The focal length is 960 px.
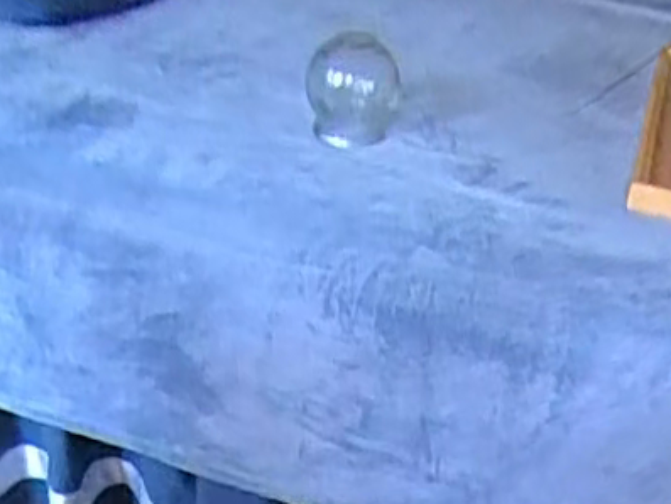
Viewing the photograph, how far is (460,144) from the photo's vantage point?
737mm

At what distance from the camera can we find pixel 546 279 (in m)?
0.61

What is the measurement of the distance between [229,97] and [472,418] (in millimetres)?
308

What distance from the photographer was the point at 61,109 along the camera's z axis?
27.96 inches

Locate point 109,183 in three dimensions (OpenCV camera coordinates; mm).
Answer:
(-158, -48, 677)

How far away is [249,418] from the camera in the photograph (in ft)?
2.31

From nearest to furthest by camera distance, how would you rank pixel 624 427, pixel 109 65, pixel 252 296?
pixel 624 427 < pixel 252 296 < pixel 109 65

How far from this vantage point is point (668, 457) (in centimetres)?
59.4

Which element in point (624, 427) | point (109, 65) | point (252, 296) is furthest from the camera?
point (109, 65)

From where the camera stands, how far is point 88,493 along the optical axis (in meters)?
0.88

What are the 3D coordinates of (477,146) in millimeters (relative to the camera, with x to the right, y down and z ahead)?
(110, -82, 742)

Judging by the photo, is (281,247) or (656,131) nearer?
(281,247)

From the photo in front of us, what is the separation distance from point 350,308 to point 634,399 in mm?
190

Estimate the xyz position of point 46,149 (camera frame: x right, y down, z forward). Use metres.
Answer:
(-0.202, -0.072, 0.679)

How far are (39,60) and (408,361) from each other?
0.38m

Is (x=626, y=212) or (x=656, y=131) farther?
(x=656, y=131)

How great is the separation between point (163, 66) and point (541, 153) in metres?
0.31

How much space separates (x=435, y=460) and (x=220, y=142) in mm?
274

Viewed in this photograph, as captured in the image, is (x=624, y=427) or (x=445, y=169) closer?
(x=624, y=427)

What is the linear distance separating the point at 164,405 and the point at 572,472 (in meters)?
0.31

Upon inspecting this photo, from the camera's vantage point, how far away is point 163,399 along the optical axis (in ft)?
2.41

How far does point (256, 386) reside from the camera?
2.247 feet

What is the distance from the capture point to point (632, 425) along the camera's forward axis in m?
0.60
